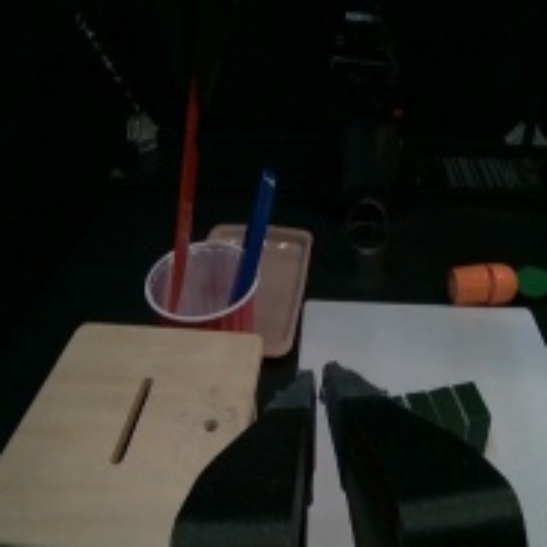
Operator: Measure how far the smooth pale wooden box at [116, 465] and point [137, 409] are from each other. (in mm) Tell me briefly.
Robot: Somewhere around 41 mm.
Operator: Measure how far point [238, 146] and point [533, 317] are from each other. (in mm) Tell me briefly.
Robot: Somewhere around 664 mm.
Operator: Measure how far point [515, 170] and point [368, 214] are from each other. (in mm) Tell me briefly.
Robot: Somewhere around 366 mm.
Operator: Measure how far point [96, 439] and point [303, 193] are from each other. (in mm) Tell me briefly.
Robot: Somewhere around 614 mm.
Operator: Depth-wise, the smooth pale wooden box at [116, 465] or point [303, 193]: which comes first? Tell me briefly.
Robot: That would be the smooth pale wooden box at [116, 465].
